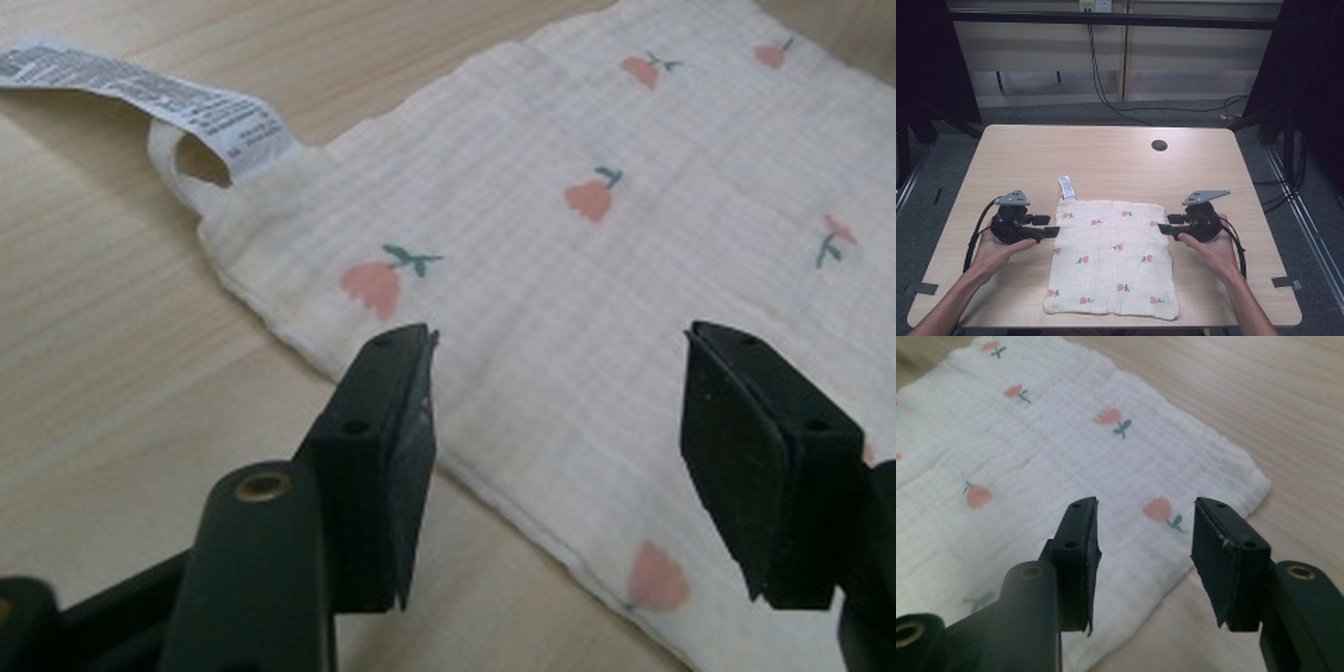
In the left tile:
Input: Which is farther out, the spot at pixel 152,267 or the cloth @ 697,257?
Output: The cloth @ 697,257.
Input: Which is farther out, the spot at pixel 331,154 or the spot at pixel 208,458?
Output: The spot at pixel 331,154.
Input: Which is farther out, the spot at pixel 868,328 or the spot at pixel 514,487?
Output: The spot at pixel 868,328.
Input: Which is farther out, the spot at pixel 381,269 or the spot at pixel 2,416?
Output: The spot at pixel 381,269.
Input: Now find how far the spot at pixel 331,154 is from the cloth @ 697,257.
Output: About 117 mm.
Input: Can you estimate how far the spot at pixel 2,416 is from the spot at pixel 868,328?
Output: About 232 mm.
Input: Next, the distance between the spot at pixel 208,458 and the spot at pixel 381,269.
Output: About 64 mm.
